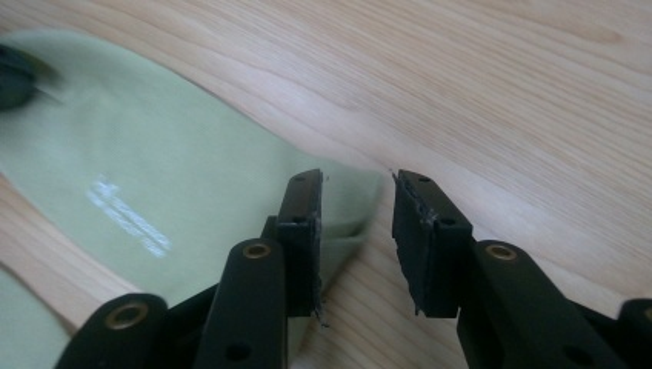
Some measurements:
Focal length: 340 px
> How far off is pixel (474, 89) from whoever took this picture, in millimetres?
Approx. 147 millimetres.
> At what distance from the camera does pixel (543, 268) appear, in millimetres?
Approx. 127 millimetres.
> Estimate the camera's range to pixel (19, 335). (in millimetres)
Approx. 121 millimetres.
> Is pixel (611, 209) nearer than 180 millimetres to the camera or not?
Yes.
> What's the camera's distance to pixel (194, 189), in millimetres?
Approx. 137 millimetres.
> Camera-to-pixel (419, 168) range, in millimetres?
Approx. 138 millimetres.
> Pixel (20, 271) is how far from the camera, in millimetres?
Approx. 128 millimetres.
